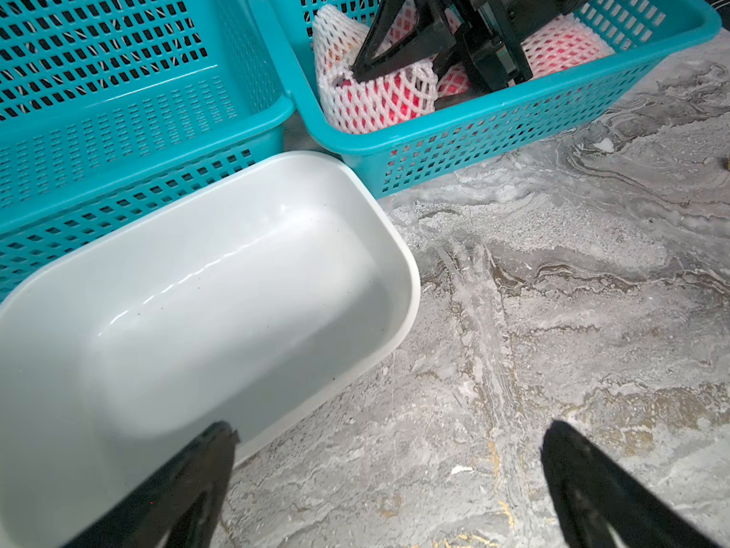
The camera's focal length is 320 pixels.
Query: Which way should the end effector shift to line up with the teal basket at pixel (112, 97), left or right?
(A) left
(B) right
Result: (A)
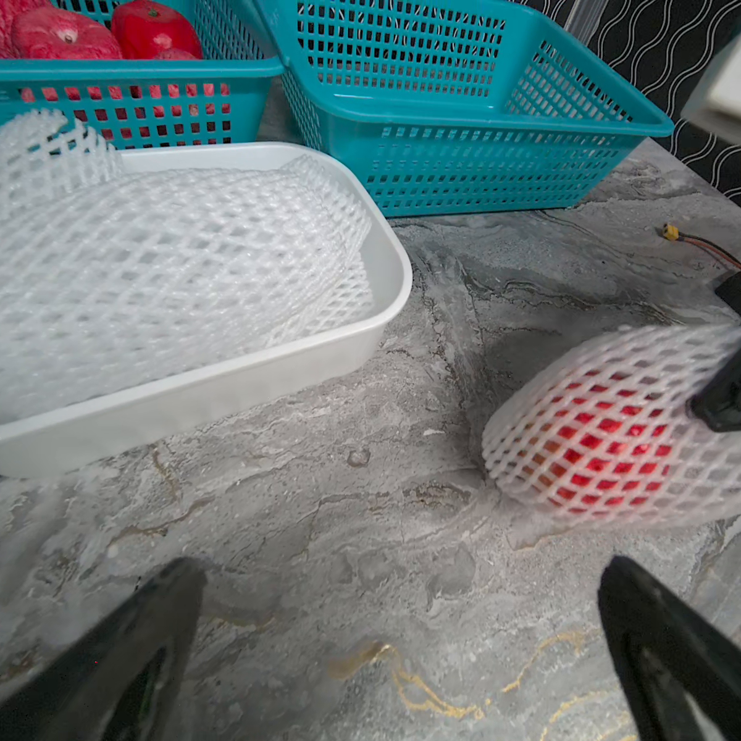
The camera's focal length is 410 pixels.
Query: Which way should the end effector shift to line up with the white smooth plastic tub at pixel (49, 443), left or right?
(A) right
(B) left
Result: (B)
